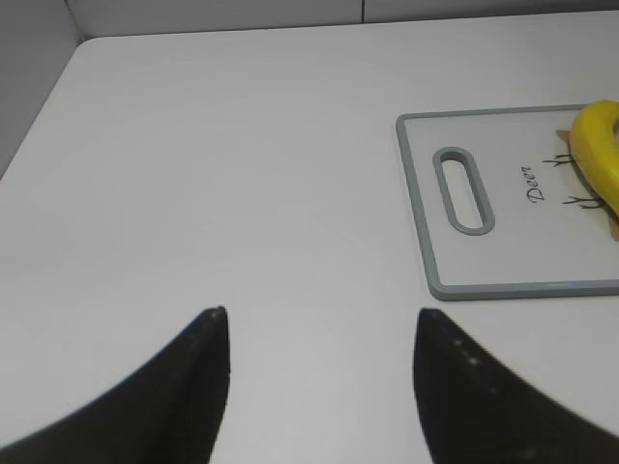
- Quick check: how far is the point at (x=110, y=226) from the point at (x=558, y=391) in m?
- ~0.391 m.
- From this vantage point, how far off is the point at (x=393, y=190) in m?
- ~0.456 m.
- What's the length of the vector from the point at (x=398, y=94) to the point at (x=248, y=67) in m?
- ~0.194 m.
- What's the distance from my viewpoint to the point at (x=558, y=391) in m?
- ~0.331 m.
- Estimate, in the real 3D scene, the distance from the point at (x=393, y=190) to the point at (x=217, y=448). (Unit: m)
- ~0.266 m.
